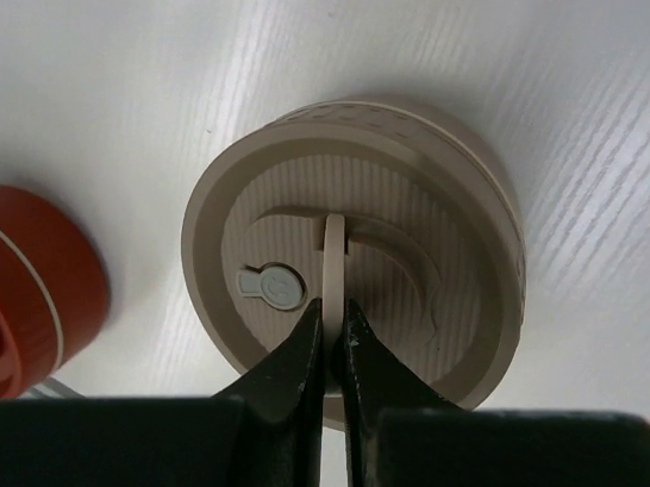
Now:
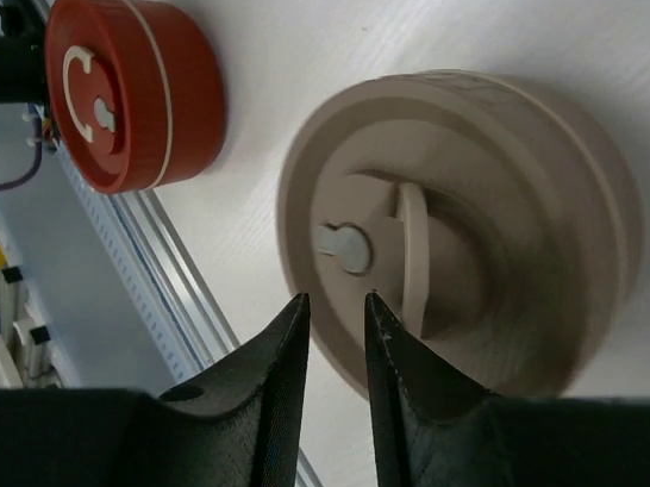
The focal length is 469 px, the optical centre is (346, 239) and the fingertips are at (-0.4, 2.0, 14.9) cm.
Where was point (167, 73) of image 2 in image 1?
[24, 252]
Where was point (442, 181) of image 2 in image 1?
[349, 205]
